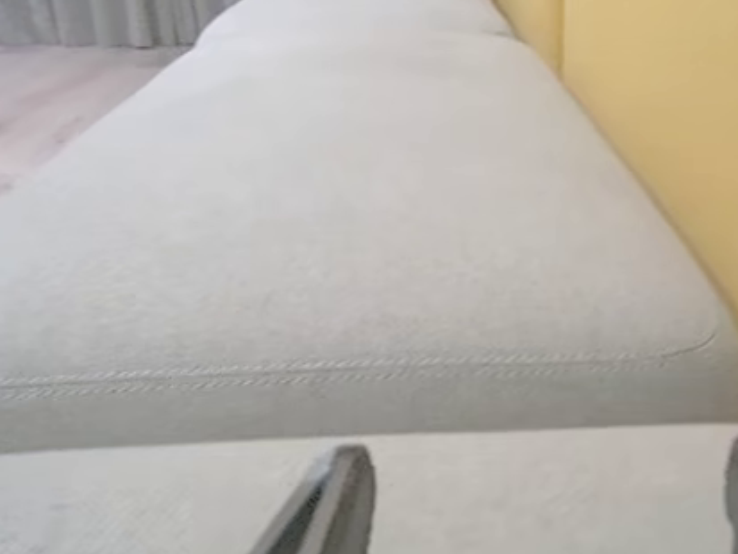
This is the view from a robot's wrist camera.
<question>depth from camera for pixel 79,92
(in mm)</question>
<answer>2893 mm</answer>
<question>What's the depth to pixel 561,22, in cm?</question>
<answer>152.0 cm</answer>
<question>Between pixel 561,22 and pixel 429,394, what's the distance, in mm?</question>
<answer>1178 mm</answer>
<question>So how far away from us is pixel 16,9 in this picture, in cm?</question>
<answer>364.0 cm</answer>
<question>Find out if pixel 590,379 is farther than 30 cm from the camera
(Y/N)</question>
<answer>Y</answer>
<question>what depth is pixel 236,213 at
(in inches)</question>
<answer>25.0 in</answer>
